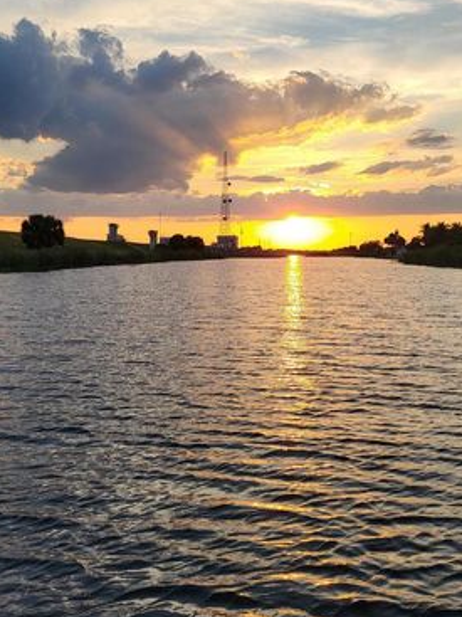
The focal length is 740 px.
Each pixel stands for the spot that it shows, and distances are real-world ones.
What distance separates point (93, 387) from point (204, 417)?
7268 millimetres

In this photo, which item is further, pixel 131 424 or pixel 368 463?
pixel 131 424

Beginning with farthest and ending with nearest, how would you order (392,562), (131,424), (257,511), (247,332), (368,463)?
1. (247,332)
2. (131,424)
3. (368,463)
4. (257,511)
5. (392,562)

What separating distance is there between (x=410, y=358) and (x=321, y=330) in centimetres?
1556

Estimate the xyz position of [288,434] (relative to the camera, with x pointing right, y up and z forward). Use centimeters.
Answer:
(175, -377, 2303)

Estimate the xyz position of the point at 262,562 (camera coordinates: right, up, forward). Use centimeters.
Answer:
(60, -450, 1393)

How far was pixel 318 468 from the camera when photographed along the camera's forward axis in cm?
1956

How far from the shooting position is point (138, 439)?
22.6m

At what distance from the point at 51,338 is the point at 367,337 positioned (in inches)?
775

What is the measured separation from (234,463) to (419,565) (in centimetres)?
744

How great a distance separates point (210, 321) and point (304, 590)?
153ft

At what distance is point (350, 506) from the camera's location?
16594 mm

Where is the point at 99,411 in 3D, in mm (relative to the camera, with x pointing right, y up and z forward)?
(-4454, -3458, 26467)

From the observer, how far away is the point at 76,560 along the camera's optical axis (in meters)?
14.2

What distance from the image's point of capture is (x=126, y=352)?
41.3m

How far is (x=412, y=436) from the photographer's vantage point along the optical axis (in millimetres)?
22203

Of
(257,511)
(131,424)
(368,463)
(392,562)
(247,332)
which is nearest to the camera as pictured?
(392,562)

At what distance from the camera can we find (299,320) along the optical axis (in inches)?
2383

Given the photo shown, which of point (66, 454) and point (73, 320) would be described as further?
point (73, 320)

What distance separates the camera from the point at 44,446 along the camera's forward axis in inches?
868

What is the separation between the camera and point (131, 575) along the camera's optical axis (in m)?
13.6

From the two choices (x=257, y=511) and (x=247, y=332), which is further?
(x=247, y=332)

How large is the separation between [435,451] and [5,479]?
36.4 feet
